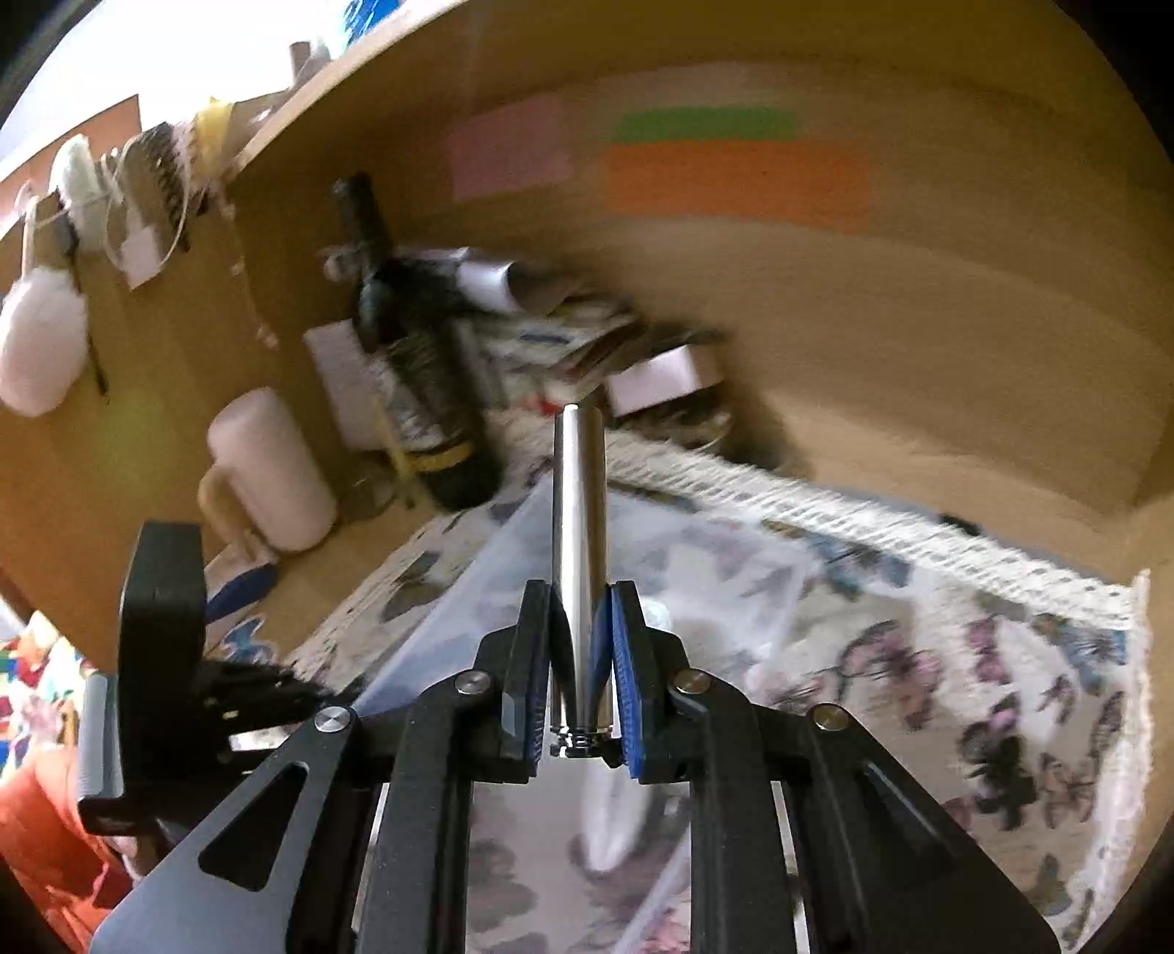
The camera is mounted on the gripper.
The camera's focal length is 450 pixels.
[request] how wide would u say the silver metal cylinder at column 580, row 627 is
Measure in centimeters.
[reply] Approximately 1.4 cm.
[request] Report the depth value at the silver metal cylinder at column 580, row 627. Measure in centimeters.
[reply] Approximately 10.4 cm.
